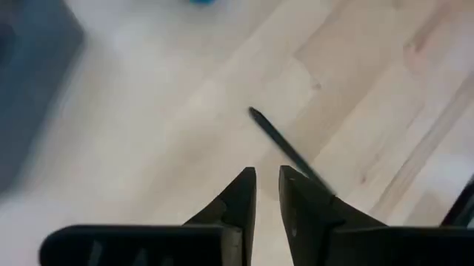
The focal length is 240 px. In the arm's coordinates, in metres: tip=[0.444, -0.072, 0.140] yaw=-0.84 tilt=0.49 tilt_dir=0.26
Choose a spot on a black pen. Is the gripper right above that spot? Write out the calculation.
Black pen: at (285, 151)
Going straight down, the gripper lands at: (217, 164)
Offset right in the picture ≈ 0.075 m
Offset up in the picture ≈ 0.013 m
Picture right, in the arm's axes = (cos(yaw), sin(yaw)) = (cos(-0.84), sin(-0.84)) = (0.667, -0.745)
Picture up, in the arm's axes = (-sin(yaw), cos(yaw)) = (0.745, 0.667)
Move = offset right × picture right + offset up × picture up = 0.075 × (0.667, -0.745) + 0.013 × (0.745, 0.667) = (0.060, -0.047) m
Target = tip + move = (0.444, -0.072) + (0.060, -0.047) = (0.504, -0.119) m
Length of the move = √(0.060² + (-0.047)²) = 0.076 m
Lined up (within 0.02 m)? 0.076 ≥ 0.02, so no
